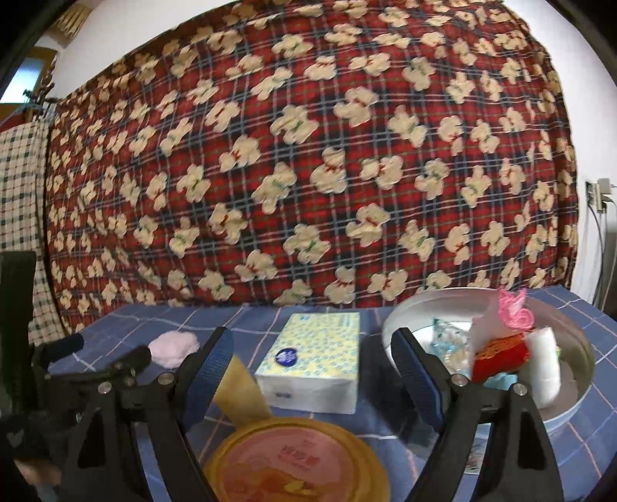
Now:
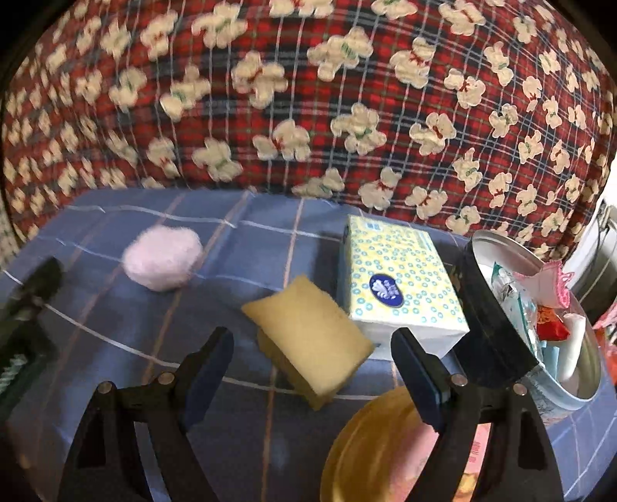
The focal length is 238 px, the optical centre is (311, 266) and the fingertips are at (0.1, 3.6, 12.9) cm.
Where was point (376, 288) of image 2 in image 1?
[279, 356]
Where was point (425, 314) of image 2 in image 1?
[311, 370]
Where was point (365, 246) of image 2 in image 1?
[287, 333]
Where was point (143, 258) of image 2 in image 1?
[159, 348]
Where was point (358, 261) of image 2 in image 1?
[277, 342]
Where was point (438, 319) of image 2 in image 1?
[321, 372]
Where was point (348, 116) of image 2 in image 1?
[294, 236]
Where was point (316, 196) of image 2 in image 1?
[295, 303]
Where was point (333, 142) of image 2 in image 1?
[290, 259]
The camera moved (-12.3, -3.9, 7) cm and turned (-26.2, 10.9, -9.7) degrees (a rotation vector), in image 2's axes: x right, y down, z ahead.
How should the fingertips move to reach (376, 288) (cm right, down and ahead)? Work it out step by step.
In image 1: (279, 356)
Lens distortion: small
With the camera's turn undone = (279, 356) rotated by (26.2, -10.9, 9.7) degrees = (228, 234)
Parallax in x = 228 − 376 = -148 px
Pixels from centre = 228 − 311 = -83 px
Depth = (focal length × move right − pixels from centre × move ahead) / parallax = (238 × (-12.3) − (-83) × 7) / (-148) = (-2927.4 − (-581)) / (-148) = -2346.4 / (-148) = 15.9 cm
Right of the camera ≈ 4.5 cm
Down from the camera ≈ 1.6 cm
From the fingertips = (right, down, depth) − fingertips = (4.5, 1.6, 15.9) − (0.1, 3.6, 12.9) = (4.4, -2.0, 3.0) cm
If I closed now, would that point be between the fingertips? no
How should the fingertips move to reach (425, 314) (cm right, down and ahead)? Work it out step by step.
In image 1: (311, 370)
Lens distortion: too large to triangulate
Estimated depth ≈ 14.1 cm
Right of the camera ≈ 7.5 cm
Down from the camera ≈ 3.2 cm
From the fingertips = (right, down, depth) − fingertips = (7.5, 3.2, 14.1) − (0.1, 3.6, 12.9) = (7.4, -0.4, 1.2) cm
If I closed now, would that point be between the fingertips? no
